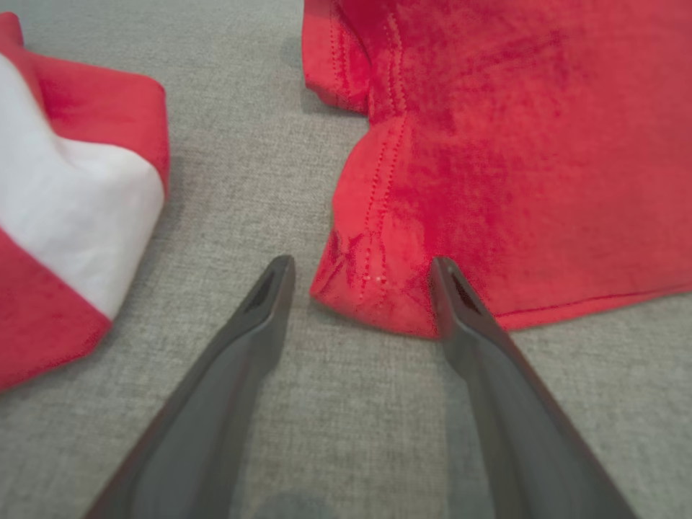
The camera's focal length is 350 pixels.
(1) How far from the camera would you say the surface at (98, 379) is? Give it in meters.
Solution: It's 0.082 meters away.
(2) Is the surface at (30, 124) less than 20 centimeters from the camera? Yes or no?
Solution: Yes
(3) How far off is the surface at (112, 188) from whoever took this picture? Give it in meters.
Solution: Its depth is about 0.084 meters.
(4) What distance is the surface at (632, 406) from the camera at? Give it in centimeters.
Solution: About 8.8 centimeters from the camera.
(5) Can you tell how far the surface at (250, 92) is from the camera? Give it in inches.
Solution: Close to 6.0 inches.
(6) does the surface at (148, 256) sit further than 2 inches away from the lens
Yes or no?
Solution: Yes
